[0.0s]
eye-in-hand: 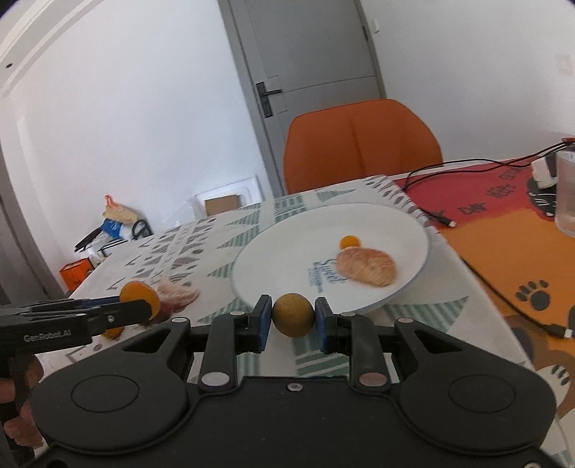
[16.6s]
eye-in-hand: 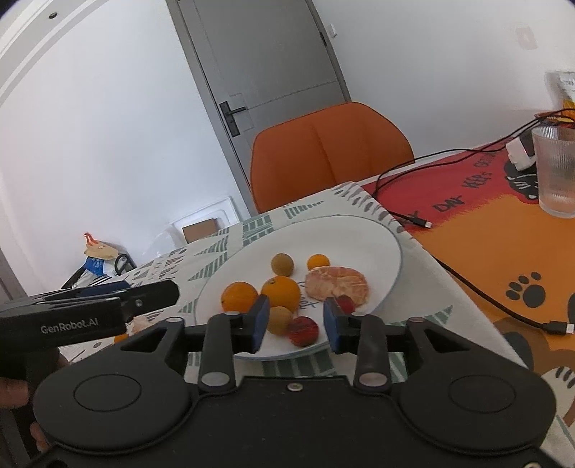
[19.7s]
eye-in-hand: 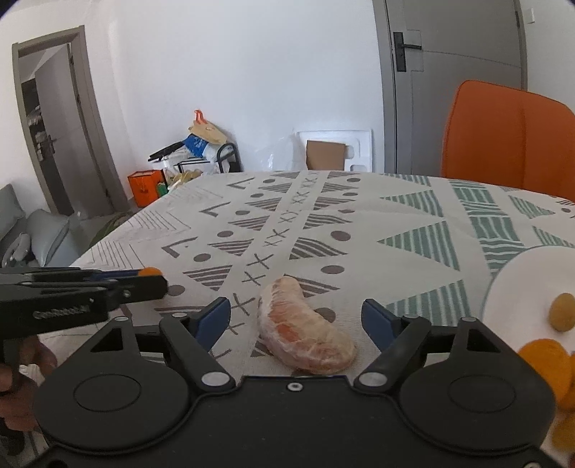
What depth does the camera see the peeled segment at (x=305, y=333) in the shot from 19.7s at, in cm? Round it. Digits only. 15
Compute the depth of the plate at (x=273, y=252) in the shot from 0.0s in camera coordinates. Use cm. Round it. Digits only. 33
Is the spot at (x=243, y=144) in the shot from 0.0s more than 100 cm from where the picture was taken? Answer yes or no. yes
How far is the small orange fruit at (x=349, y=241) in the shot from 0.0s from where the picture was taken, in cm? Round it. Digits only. 30
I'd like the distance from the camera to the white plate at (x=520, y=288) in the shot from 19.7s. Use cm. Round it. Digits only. 13
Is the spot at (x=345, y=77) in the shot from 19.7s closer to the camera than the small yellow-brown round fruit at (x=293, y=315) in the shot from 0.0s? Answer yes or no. no
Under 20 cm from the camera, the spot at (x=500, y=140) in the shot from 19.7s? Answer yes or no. no
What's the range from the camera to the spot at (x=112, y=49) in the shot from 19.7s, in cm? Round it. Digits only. 158
